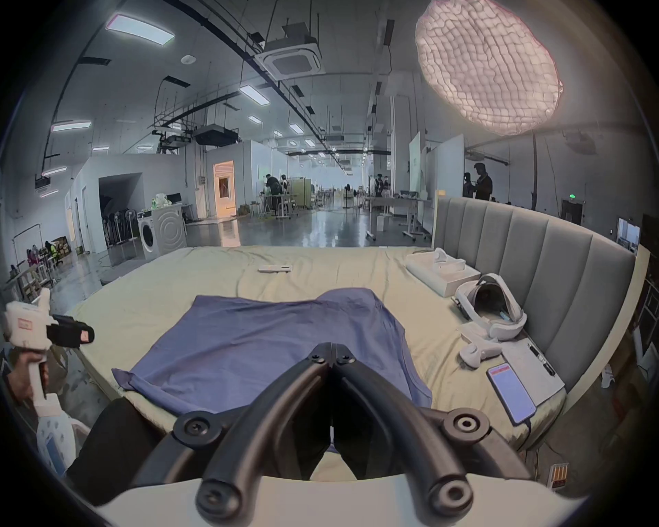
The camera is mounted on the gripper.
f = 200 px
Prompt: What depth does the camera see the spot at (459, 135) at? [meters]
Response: about 1.945 meters

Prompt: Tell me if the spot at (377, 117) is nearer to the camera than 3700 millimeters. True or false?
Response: false

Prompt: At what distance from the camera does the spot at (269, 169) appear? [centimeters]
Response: about 690.6 centimeters

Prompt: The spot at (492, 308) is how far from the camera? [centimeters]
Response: about 51.9 centimeters

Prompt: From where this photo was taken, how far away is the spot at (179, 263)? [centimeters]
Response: about 98.2 centimeters

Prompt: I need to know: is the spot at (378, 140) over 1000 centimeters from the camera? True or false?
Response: false

